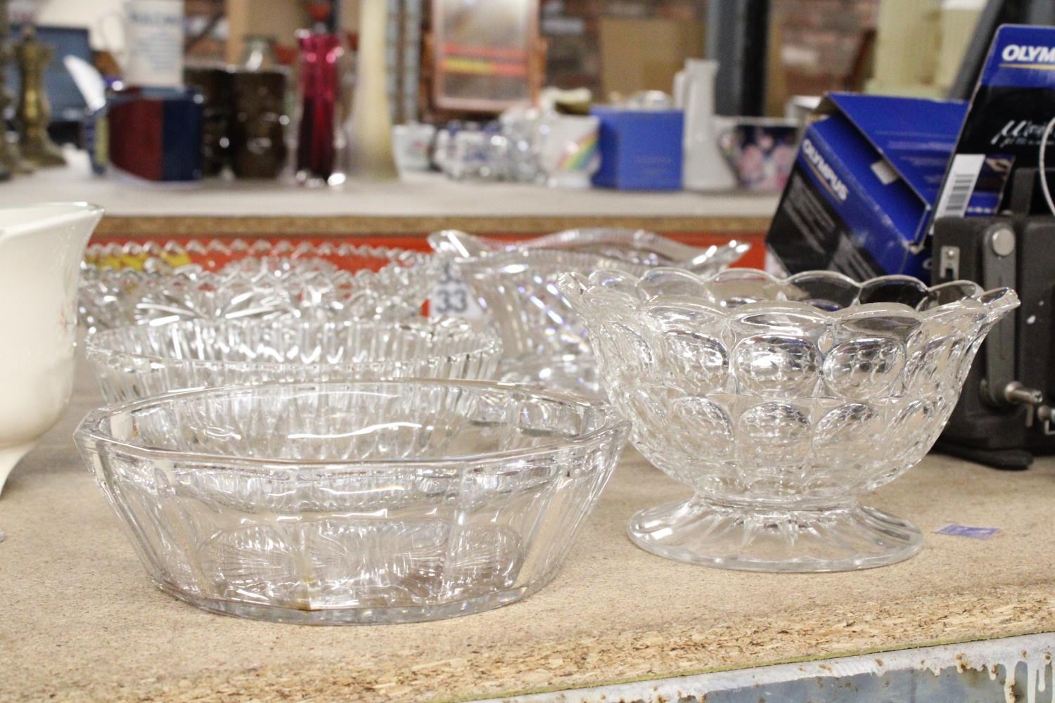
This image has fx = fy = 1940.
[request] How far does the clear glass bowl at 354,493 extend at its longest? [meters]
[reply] I'd put the clear glass bowl at 354,493 at 0.192 m.
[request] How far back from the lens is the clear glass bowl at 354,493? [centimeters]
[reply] Around 72.5 cm.
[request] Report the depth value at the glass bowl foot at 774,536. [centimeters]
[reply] The glass bowl foot at 774,536 sits about 82.1 cm away.
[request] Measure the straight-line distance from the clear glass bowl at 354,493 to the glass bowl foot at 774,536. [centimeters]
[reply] approx 19.7 cm
